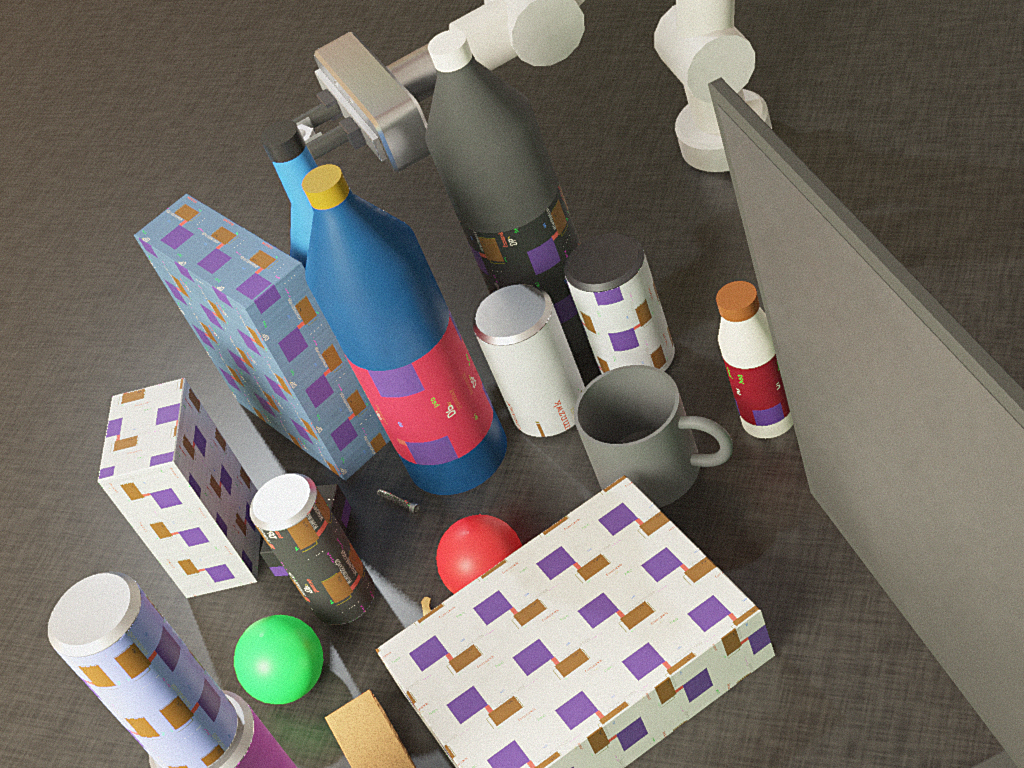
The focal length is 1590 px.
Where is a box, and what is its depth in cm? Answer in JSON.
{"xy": [580, 643], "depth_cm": 110.4}
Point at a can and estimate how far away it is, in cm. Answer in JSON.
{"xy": [142, 671], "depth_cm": 83.8}
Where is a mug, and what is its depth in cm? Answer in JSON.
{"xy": [636, 416], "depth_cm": 128.0}
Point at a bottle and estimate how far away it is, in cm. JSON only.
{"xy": [752, 362], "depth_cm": 119.1}
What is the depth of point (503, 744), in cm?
106.8
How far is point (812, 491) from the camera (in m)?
1.056
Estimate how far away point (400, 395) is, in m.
1.223
